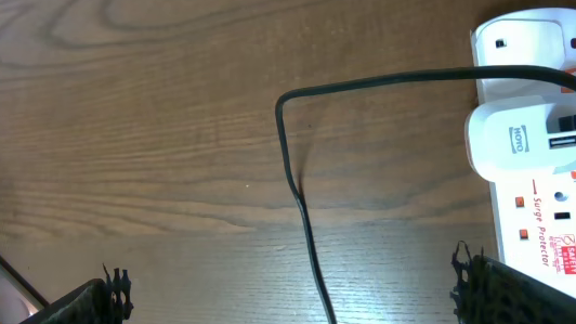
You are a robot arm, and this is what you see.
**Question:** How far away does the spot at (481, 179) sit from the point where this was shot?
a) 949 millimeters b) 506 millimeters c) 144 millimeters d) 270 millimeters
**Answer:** d)

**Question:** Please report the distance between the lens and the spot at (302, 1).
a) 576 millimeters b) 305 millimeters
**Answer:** b)

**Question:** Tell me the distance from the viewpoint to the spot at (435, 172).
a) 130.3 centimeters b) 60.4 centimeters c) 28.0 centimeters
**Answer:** c)

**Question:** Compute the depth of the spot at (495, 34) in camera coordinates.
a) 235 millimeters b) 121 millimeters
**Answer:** a)

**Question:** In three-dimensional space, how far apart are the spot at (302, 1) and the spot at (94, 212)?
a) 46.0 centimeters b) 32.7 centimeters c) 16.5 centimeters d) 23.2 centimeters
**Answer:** b)

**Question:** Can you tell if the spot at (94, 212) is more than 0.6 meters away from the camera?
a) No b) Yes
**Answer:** a)

